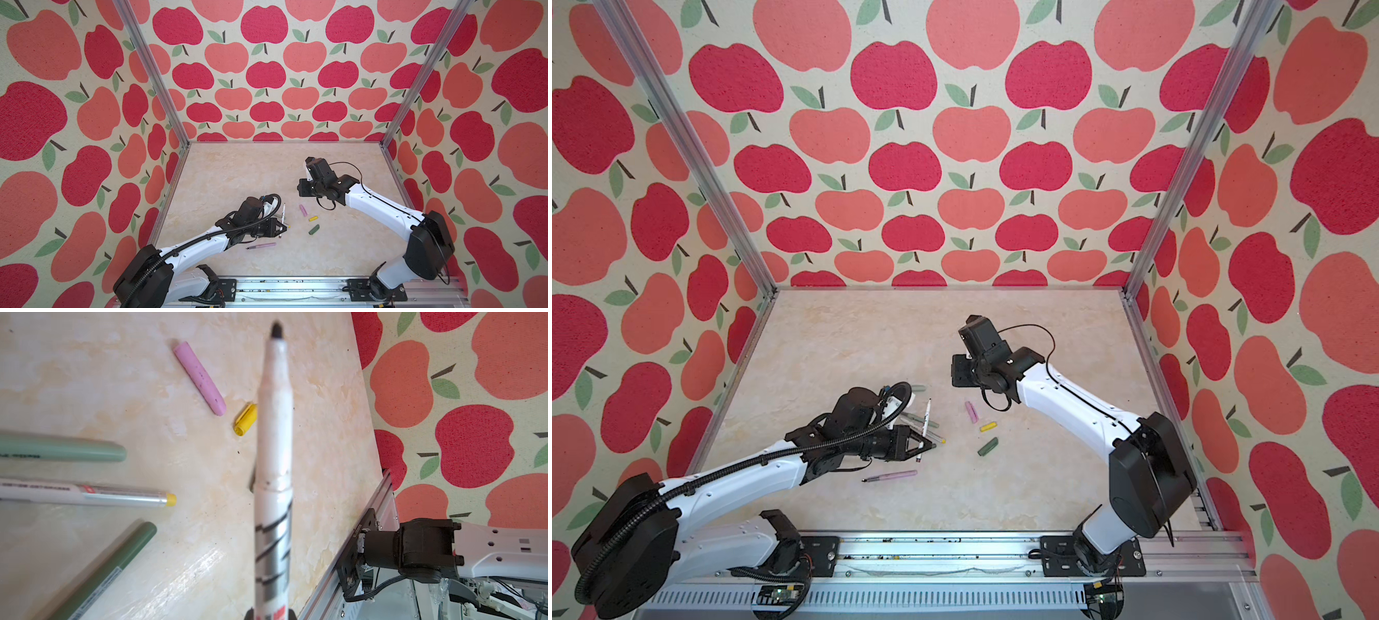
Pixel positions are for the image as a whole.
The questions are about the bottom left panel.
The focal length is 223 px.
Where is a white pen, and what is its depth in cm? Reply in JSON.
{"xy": [272, 470], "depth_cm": 5.4}
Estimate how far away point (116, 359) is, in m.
0.150
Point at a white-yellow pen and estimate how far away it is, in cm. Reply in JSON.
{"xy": [58, 492], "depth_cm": 11.8}
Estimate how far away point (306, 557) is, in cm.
30.2
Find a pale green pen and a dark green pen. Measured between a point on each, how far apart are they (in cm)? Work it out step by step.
Pale green pen: at (42, 446), depth ≈ 11.5 cm
Dark green pen: at (93, 590), depth ≈ 12.5 cm
Offset across the image ≈ 7.6 cm
Depth offset = 12.5 − 11.5 = 1.0 cm
Straight-line distance = √(offset across the image² + depth offset²) = √(7.6² + 1.0²) = 7.7 cm
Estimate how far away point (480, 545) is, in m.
0.297
